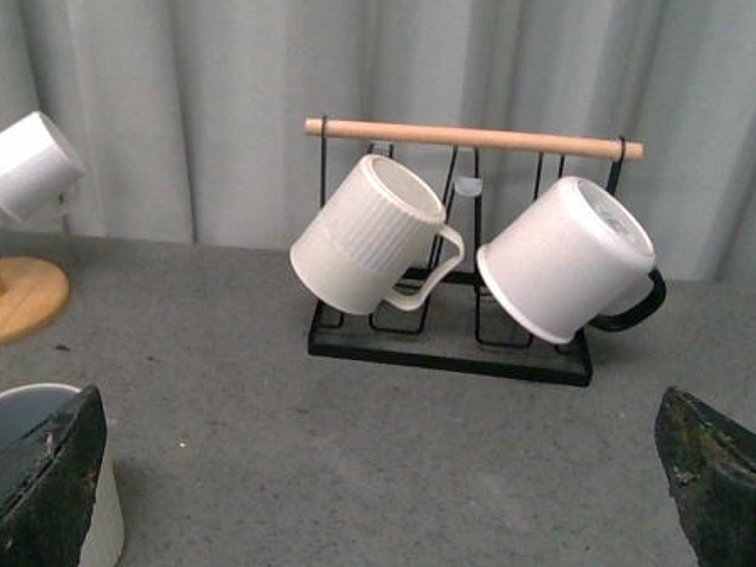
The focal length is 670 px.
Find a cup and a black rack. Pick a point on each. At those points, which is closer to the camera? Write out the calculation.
Cup: at (384, 219), depth ≈ 46.3 cm
Black rack: at (458, 333), depth ≈ 56.8 cm
Depths: 46.3 < 56.8
Closer: cup
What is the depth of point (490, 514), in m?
0.419
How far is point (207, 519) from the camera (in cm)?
41.4
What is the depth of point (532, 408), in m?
0.499
